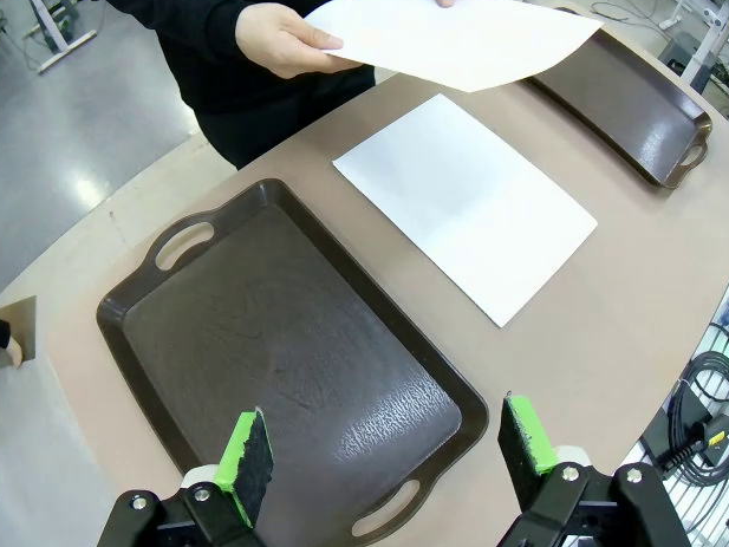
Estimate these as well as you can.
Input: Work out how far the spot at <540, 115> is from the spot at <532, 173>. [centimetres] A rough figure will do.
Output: I get 12 centimetres.
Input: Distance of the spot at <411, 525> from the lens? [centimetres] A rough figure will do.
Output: Its depth is about 38 centimetres.
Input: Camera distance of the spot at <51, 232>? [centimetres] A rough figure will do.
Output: I'd estimate 157 centimetres.
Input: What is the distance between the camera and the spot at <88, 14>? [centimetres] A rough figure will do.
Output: That's 236 centimetres.
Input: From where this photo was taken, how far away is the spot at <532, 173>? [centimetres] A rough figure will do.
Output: Its depth is about 55 centimetres.
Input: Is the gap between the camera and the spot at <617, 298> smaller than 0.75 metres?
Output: Yes
